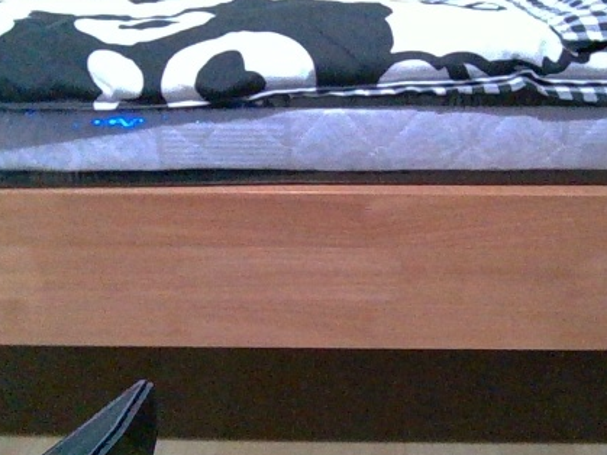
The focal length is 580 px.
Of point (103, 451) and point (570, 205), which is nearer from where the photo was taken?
point (103, 451)

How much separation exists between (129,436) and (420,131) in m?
0.44

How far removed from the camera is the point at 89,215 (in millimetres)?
504

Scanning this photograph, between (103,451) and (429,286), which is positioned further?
(429,286)

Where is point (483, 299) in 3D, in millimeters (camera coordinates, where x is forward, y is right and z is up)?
(518, 165, -66)

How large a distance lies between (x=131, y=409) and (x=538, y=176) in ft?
1.59

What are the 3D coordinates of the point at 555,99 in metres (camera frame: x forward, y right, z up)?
(0.471, 0.208, 0.106)

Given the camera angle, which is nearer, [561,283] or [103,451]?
[103,451]

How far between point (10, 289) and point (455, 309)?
409 millimetres

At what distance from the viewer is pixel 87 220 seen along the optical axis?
506 millimetres

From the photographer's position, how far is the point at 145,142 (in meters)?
0.50

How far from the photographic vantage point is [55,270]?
1.736 feet

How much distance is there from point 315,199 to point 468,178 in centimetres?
13.7

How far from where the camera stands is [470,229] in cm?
49.1

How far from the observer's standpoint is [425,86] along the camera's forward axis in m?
0.47

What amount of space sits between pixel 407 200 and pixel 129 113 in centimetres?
24.0

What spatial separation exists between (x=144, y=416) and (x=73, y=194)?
0.44 metres

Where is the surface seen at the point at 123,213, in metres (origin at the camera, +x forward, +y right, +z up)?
(0.503, -0.152, 0.011)

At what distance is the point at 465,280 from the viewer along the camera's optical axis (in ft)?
1.68

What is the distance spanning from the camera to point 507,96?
472 millimetres

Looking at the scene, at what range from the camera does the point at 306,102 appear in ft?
1.60
